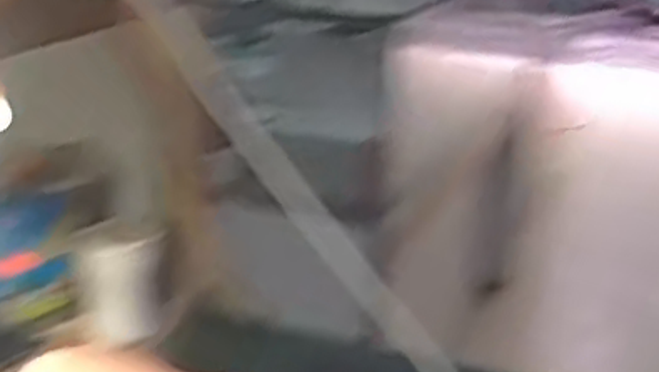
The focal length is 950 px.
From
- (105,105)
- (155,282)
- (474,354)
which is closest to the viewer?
(105,105)

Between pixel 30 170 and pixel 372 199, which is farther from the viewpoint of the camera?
pixel 372 199

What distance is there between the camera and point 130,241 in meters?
0.693

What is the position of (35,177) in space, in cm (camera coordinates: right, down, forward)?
(-21.5, -0.6, 68.6)

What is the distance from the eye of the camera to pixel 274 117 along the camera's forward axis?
60.89 inches

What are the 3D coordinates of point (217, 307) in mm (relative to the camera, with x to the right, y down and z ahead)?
(-89, 97, 749)

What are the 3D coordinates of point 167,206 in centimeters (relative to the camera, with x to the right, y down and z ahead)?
(-11.9, 1.5, 69.3)

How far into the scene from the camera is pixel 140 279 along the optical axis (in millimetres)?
697

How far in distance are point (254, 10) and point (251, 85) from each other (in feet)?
0.923

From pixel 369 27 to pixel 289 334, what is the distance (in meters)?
0.627

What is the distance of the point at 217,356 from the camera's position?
0.763 meters

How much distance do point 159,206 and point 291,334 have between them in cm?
14.7

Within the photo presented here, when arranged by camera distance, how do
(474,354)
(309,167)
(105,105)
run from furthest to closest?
(474,354) > (309,167) > (105,105)

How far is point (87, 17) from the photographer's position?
1.635 feet

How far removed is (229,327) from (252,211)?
13.4cm

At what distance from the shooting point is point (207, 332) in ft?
2.494

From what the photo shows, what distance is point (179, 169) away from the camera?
2.169ft

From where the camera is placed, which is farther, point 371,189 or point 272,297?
point 371,189

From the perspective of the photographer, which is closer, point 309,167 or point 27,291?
point 27,291

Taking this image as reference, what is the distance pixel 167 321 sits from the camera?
0.764 metres

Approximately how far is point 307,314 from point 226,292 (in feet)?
0.219

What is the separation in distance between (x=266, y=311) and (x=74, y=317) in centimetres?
14.6

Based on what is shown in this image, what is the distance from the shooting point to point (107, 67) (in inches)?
24.04
